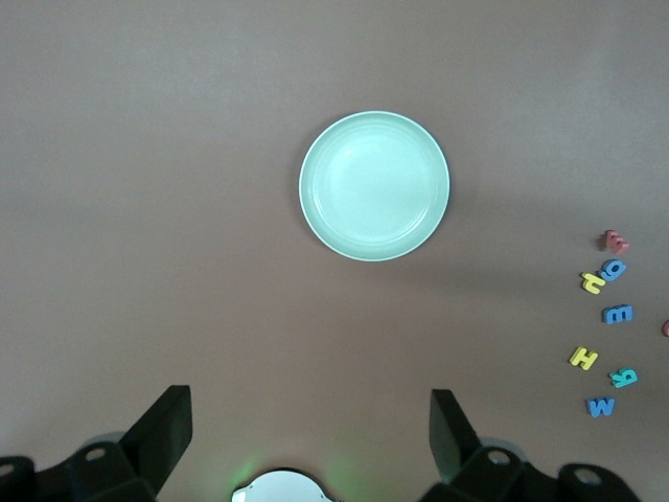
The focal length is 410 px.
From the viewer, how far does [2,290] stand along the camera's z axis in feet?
2.028

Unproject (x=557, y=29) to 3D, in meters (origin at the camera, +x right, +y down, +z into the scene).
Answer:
(0.275, -0.283, 0.503)

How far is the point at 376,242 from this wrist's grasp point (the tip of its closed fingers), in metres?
0.424

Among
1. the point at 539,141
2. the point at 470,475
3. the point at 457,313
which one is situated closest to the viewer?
the point at 470,475

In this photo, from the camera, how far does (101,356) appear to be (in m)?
0.649

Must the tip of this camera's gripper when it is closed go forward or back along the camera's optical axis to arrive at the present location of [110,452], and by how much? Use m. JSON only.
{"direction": "back", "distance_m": 0.060}

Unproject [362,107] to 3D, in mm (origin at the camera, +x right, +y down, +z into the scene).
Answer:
(32, -195, 533)

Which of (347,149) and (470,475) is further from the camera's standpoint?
(347,149)

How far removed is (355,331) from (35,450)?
0.606m

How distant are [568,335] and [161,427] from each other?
650mm

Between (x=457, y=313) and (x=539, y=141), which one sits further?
(x=457, y=313)

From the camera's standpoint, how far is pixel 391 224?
1.872ft

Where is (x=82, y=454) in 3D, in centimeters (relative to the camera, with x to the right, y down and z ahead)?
(-6.5, 5.1, 10.2)

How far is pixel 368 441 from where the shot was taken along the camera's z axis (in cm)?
68.4

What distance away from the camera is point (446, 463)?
5.06 inches

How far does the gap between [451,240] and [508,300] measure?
133 mm

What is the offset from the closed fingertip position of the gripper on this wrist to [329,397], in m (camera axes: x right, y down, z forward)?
(-0.003, 0.171, 0.498)

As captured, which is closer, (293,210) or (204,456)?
(293,210)

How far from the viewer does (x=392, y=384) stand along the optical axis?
652mm

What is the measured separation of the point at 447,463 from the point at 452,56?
51.3 centimetres

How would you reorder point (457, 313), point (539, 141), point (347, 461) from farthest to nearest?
point (347, 461) > point (457, 313) > point (539, 141)

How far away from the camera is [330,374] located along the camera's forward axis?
650mm

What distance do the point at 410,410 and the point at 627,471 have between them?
39.7cm

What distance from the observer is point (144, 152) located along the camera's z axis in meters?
0.555

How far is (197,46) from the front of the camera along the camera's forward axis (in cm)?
51.6

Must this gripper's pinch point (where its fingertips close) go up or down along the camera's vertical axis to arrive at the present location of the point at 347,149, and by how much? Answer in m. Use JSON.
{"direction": "up", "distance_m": 0.205}

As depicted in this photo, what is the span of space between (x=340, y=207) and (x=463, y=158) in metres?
0.180
